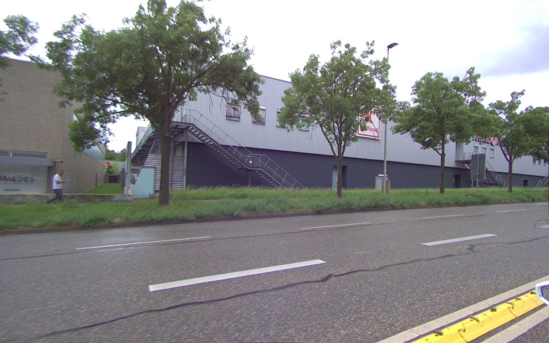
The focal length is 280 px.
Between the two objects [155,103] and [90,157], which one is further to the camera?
[90,157]

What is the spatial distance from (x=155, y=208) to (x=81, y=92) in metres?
4.61

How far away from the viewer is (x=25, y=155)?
19.8m

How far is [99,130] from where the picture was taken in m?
13.6

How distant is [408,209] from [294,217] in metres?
6.86

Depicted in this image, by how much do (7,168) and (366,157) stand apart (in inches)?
1350

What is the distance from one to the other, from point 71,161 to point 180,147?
482 inches

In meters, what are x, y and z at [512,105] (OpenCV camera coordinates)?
(21.54, -5.97, 25.69)

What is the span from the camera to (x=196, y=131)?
23437 millimetres

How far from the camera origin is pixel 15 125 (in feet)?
68.5

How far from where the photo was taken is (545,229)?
8.38m

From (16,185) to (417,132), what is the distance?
2978 cm

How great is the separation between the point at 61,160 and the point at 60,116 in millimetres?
3352

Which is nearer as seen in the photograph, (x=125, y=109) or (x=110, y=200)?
(x=110, y=200)

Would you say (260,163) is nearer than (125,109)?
No

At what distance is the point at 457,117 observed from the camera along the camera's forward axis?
17.3 meters

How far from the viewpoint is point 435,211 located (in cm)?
1365

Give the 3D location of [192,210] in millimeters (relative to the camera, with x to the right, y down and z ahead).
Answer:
(-3338, 1391, 11125)

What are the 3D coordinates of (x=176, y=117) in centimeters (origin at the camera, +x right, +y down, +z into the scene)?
(-759, -409, 2136)

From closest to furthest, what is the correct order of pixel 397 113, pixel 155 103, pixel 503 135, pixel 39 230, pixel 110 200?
pixel 39 230 → pixel 155 103 → pixel 110 200 → pixel 397 113 → pixel 503 135

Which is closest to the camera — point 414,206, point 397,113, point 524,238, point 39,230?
point 524,238

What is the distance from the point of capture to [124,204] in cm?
1167

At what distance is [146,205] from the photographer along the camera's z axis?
1154 centimetres
